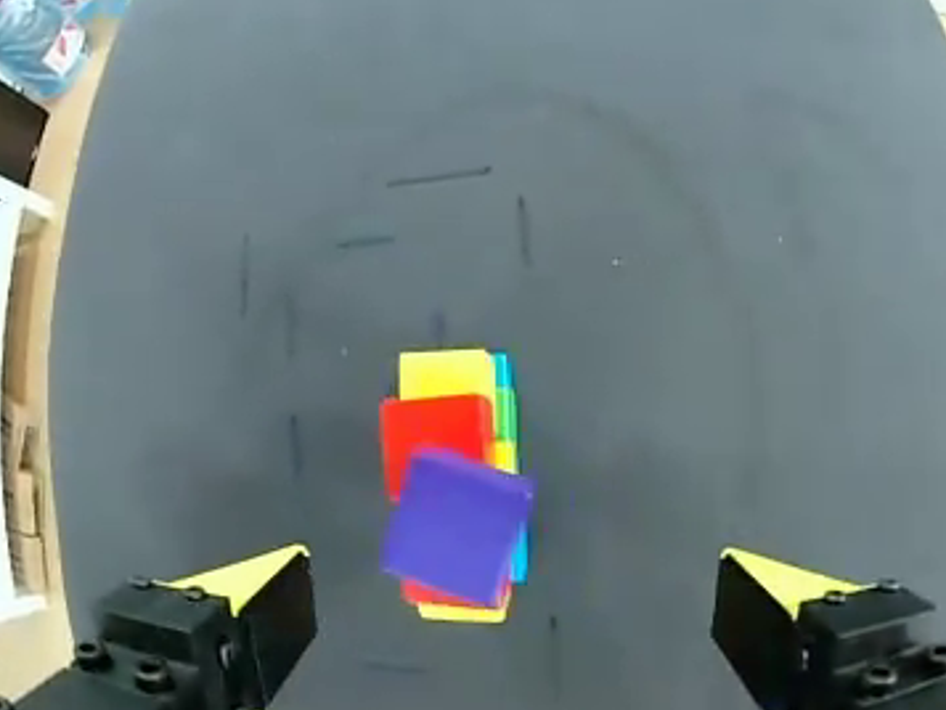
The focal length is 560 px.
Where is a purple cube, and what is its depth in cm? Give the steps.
Pixel: (459, 520)
Edge pixels: (398, 506), (516, 545)
Size in pixels = sqrt((516 - 398)^2 + (545 - 506)^2) = 124 px
Actual size: about 3.3 cm
Distance = focal length * actual size / size in pixels = 560 * 3.3 / 124 = 14.9 cm
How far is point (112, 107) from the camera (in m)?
0.33
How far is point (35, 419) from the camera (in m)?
1.05
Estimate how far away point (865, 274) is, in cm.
26.9
